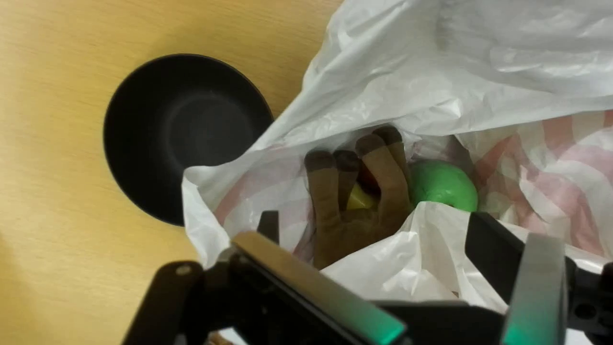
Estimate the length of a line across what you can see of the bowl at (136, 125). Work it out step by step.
Physical span ≈ 16.6 cm
Edge pixels: (121, 189), (229, 65)
Span in pixels = √((229 − 121)² + (189 − 65)²) = 164 px
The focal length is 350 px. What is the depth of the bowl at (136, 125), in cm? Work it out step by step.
Distance = focal length × physical span / span in pixels = 350 × 16.6 / 164 = 35.4 cm
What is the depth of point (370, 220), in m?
0.346
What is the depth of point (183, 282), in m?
0.095
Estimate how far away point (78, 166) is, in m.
0.418
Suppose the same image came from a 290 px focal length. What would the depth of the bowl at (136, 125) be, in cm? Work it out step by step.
Distance = focal length × physical span / span in pixels = 290 × 16.6 / 164 = 29.4 cm
